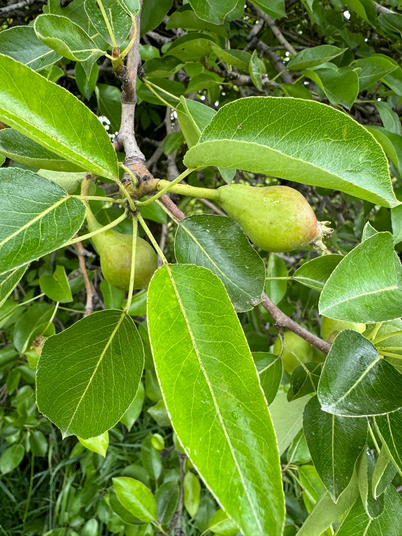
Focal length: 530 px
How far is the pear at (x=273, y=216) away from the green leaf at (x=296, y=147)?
0.03 m
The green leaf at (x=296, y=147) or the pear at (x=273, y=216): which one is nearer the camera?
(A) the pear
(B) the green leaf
(B)
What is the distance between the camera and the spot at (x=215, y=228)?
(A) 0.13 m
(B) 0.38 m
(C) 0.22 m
(C)
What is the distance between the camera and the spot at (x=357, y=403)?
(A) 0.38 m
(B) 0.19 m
(B)
